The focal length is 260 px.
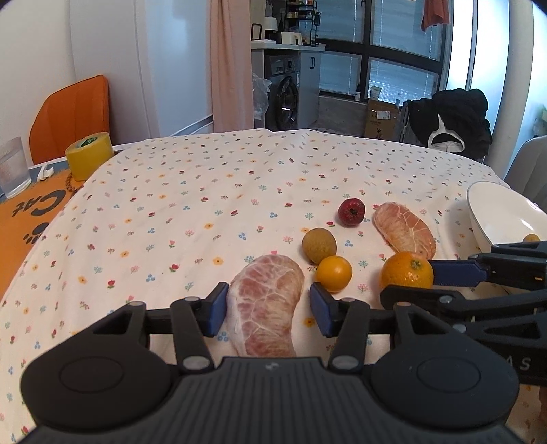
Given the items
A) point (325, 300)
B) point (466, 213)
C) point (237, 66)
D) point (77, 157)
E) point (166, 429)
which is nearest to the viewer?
point (166, 429)

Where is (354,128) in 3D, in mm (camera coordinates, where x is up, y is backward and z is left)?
(1053, -2420, -871)

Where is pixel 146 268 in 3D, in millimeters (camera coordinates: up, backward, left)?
(-31, -179, 96)

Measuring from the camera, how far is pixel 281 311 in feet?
0.447

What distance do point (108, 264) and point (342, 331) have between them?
191 mm

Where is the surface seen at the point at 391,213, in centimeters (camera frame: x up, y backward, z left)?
(1.4, -21.3, -10.9)

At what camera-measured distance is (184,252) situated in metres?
0.195

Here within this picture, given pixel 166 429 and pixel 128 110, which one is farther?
pixel 128 110

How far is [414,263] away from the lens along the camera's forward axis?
144 mm

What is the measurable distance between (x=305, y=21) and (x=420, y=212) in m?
2.699

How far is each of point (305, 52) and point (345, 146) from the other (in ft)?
6.306

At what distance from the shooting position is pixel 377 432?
3.5cm

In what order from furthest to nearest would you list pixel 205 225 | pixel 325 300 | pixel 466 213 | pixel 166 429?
pixel 466 213
pixel 205 225
pixel 325 300
pixel 166 429

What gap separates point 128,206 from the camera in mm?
245

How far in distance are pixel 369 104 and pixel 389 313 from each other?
8.039 ft

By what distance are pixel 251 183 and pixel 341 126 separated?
2.571 m

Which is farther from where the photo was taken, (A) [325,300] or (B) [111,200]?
(B) [111,200]

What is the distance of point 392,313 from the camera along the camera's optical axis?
0.087 meters

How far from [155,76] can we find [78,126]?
0.354 meters

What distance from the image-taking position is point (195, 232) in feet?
0.700

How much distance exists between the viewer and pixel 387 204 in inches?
8.71

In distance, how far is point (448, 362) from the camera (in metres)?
0.049

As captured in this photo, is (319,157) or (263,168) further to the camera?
(319,157)
